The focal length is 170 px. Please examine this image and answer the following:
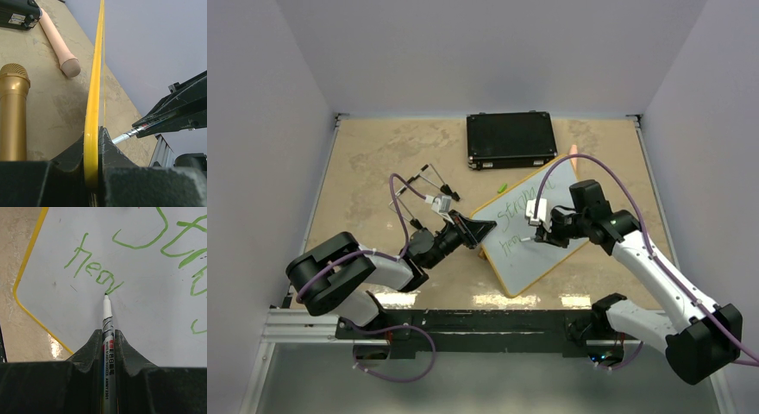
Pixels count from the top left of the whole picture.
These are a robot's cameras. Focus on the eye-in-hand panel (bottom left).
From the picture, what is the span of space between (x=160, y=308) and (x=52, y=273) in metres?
0.129

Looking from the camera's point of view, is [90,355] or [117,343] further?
[117,343]

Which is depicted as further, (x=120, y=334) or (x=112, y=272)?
(x=112, y=272)

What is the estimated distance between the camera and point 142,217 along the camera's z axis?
131mm

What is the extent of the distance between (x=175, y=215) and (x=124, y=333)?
4.93 inches

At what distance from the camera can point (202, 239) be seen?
0.394 feet

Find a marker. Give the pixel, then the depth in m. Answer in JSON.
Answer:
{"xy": [107, 312], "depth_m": 0.157}

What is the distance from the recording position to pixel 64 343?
0.867 ft

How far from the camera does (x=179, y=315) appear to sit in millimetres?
156

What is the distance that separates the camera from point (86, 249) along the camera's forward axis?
166 mm

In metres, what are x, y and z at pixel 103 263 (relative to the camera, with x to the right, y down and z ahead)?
(0.000, -0.046, 0.165)

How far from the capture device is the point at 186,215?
0.386ft

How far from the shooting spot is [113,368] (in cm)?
10.4

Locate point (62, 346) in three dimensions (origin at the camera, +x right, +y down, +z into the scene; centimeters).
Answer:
(-6.5, 5.7, 27.4)

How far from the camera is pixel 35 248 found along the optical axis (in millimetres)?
193

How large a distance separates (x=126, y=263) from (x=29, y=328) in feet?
0.641

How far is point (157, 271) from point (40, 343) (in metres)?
0.213

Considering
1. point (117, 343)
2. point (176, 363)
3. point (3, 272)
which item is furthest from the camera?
point (3, 272)
